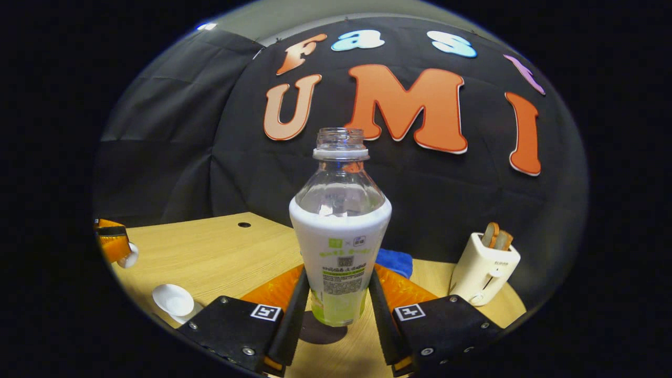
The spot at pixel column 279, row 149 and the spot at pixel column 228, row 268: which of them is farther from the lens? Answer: the spot at pixel column 279, row 149
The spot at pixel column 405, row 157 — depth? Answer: 413 millimetres
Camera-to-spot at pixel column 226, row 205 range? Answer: 747 millimetres
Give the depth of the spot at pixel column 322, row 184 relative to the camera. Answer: 88 millimetres
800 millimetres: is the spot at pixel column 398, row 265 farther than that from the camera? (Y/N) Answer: N
